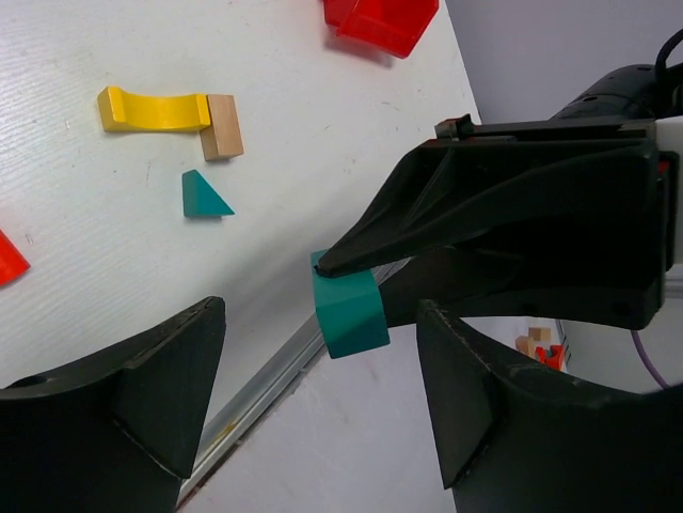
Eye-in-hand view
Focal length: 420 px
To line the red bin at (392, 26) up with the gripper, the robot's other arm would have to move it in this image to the left.
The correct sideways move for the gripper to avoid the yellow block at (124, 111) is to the right.
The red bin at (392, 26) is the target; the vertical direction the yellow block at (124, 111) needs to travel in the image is up.
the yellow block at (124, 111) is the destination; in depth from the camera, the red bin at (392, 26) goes closer
